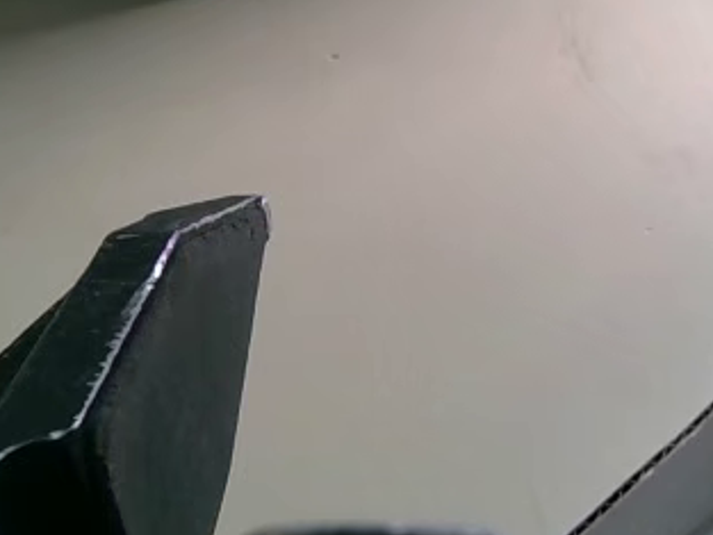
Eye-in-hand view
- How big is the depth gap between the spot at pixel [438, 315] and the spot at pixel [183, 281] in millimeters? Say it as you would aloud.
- one hundred thirty-six millimetres
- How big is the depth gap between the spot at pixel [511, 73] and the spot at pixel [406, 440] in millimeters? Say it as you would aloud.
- seventy-eight millimetres
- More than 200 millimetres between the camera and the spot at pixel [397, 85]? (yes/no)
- yes
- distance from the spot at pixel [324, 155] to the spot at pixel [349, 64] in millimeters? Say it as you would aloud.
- forty millimetres
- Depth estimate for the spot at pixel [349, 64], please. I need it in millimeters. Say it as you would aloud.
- two hundred seventy-three millimetres
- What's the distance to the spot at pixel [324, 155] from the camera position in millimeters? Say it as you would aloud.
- two hundred forty-nine millimetres
